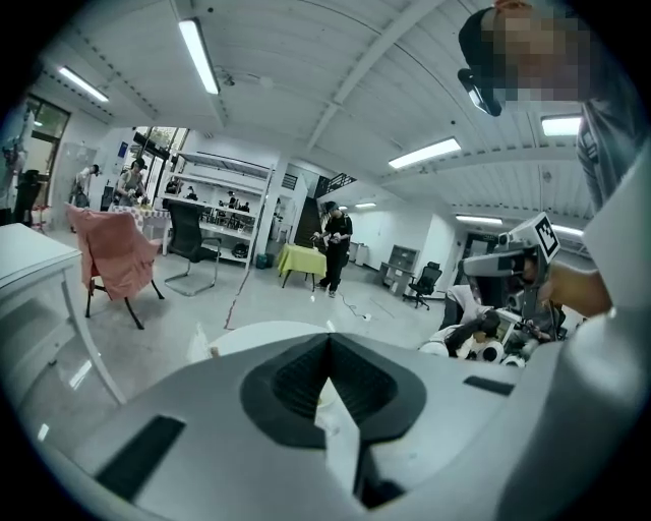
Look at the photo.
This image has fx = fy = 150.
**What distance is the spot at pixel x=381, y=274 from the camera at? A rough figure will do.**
14 feet.

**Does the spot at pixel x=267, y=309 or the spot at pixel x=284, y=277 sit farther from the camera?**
The spot at pixel x=284, y=277.

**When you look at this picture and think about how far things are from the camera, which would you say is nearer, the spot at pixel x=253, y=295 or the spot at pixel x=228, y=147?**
The spot at pixel x=253, y=295.

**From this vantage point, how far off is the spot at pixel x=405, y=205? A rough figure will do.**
13 feet.

